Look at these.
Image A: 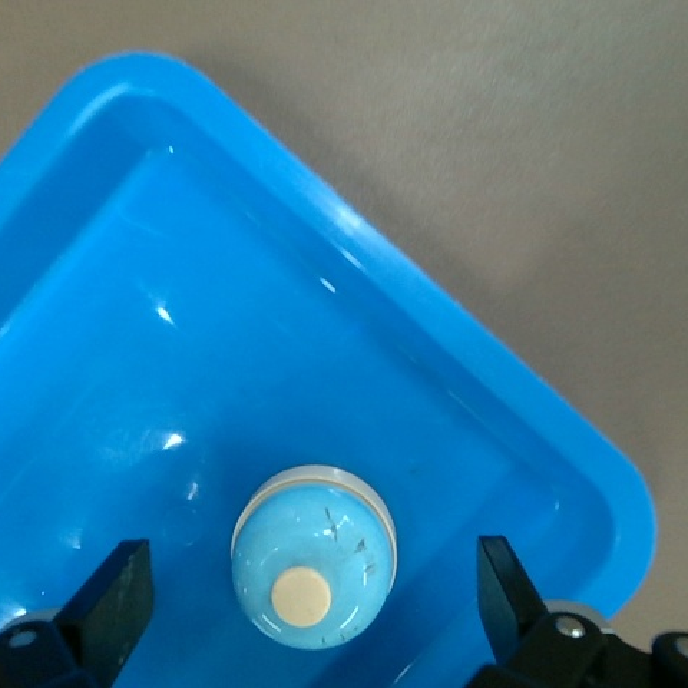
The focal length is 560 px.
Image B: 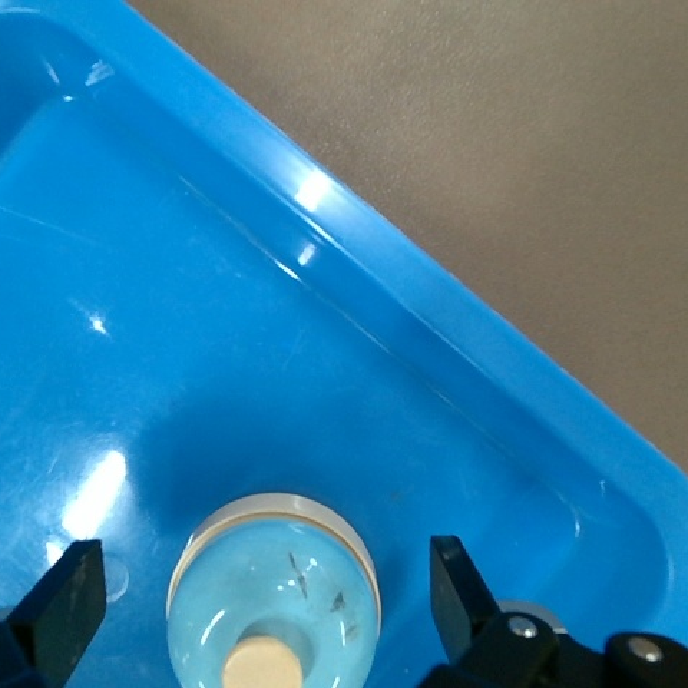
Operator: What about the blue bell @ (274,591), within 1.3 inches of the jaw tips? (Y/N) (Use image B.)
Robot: Y
